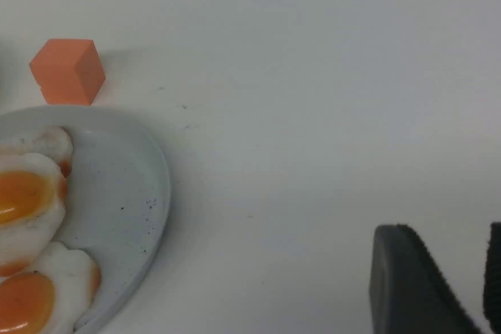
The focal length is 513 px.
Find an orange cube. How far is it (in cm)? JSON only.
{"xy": [67, 71], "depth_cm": 36.9}
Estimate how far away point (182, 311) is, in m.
0.255
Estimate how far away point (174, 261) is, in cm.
27.8
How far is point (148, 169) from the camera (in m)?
0.325
